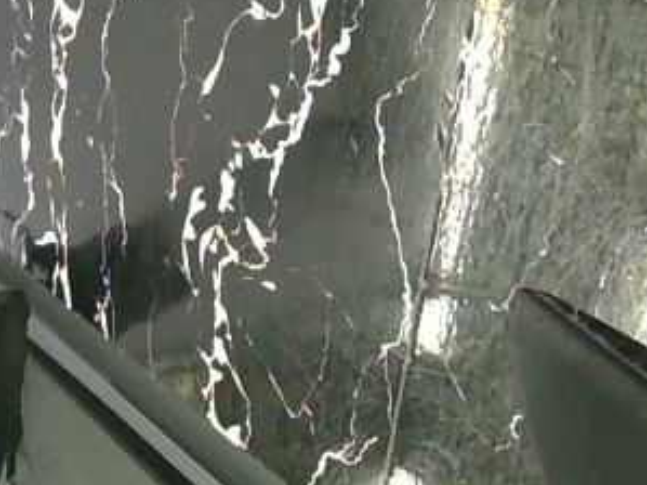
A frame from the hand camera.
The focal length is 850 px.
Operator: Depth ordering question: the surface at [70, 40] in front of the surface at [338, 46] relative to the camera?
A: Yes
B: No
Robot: B: No
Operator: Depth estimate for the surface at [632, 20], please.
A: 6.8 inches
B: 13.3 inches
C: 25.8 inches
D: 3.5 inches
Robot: A: 6.8 inches
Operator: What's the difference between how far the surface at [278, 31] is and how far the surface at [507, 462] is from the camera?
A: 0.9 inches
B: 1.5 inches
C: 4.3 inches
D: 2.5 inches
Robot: B: 1.5 inches
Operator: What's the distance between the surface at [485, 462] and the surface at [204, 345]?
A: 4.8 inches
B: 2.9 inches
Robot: A: 4.8 inches
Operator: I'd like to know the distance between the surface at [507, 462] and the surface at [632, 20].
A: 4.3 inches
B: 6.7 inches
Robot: A: 4.3 inches
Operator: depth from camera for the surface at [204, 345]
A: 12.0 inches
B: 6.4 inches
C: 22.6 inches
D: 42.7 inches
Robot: A: 12.0 inches
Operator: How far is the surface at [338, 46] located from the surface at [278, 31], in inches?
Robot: 1.0 inches
